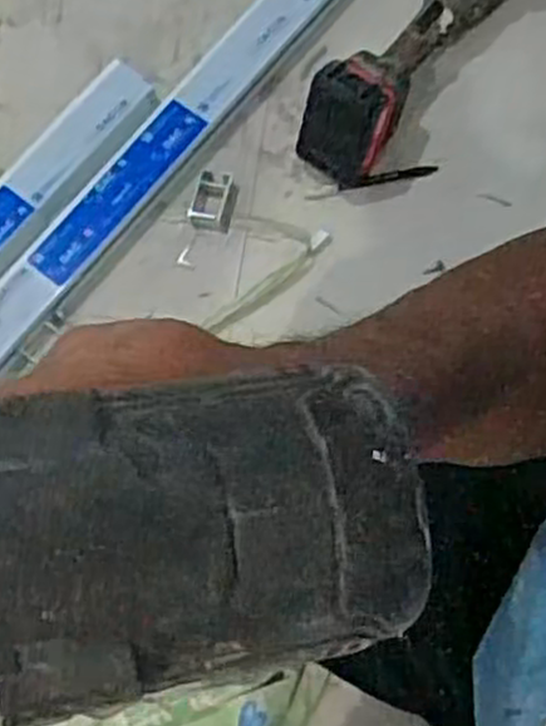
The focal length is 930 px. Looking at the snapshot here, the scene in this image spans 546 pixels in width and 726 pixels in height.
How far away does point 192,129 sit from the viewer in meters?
1.034

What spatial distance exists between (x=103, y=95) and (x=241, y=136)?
0.160m

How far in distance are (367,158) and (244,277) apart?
0.601ft

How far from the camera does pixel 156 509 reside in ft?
0.512

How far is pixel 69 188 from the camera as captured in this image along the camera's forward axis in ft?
3.342

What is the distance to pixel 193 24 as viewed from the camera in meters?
1.107

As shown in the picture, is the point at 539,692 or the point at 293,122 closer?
the point at 539,692

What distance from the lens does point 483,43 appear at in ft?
3.367

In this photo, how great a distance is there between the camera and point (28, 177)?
102.4 centimetres

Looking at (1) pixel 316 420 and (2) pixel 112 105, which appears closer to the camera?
(1) pixel 316 420

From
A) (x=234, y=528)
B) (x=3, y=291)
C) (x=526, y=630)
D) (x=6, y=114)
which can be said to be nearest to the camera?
(x=234, y=528)

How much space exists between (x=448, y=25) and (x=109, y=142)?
383mm

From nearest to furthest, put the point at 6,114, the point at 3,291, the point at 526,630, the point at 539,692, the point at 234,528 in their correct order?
1. the point at 234,528
2. the point at 539,692
3. the point at 526,630
4. the point at 3,291
5. the point at 6,114

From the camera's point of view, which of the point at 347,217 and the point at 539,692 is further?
the point at 347,217

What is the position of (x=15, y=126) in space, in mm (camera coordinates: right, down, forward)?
(-297, -273, 1099)

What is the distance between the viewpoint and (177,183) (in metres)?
1.032

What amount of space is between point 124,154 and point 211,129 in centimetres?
9.9

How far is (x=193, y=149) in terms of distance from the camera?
103.3 cm

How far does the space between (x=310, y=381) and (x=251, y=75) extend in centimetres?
92.2

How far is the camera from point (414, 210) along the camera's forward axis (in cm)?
100.9

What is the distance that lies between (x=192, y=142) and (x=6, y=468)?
0.917 m

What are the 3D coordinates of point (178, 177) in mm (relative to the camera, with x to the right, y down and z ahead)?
(-102, -203, 1031)

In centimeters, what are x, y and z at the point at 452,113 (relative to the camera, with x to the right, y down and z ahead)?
(19.8, -27.4, 102.7)
